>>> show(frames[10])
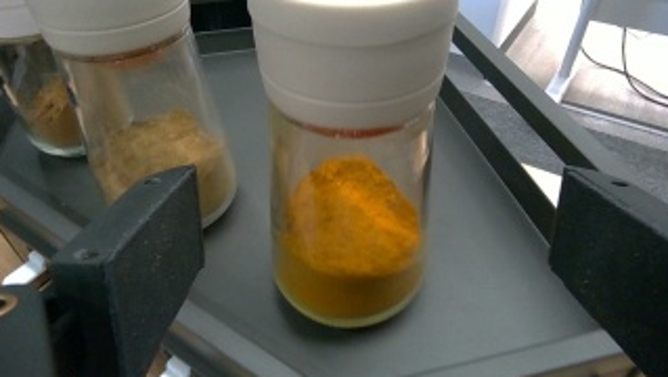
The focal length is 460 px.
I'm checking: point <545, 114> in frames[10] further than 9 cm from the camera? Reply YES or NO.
YES

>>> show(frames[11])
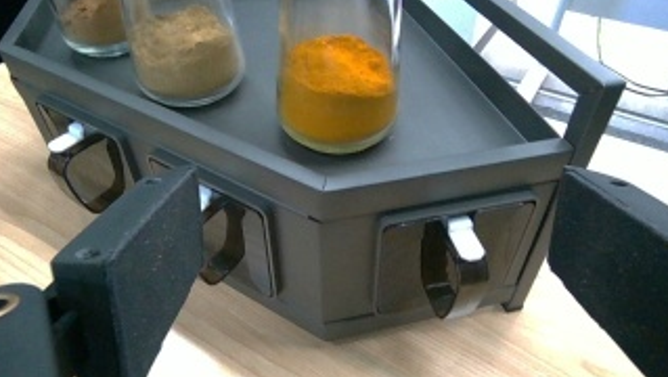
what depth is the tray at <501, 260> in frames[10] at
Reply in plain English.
The tray at <501, 260> in frames[10] has a depth from the camera of 19.2 cm.

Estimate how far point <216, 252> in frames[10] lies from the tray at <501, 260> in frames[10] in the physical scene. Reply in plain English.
From the tray at <501, 260> in frames[10] to point <216, 252> in frames[10] it is 12.1 cm.

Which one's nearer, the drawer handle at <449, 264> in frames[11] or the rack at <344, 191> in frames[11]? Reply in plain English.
Between the drawer handle at <449, 264> in frames[11] and the rack at <344, 191> in frames[11], the one closer to the camera is the rack.

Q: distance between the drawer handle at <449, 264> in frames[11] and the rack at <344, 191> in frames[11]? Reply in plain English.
Going straight from the drawer handle at <449, 264> in frames[11] to the rack at <344, 191> in frames[11] covers 6.9 cm.

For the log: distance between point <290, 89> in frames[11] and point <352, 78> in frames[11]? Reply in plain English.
Going straight from point <290, 89> in frames[11] to point <352, 78> in frames[11] covers 2.9 cm.

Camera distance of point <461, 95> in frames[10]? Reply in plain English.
From where the picture was taken, point <461, 95> in frames[10] is about 25.9 cm away.

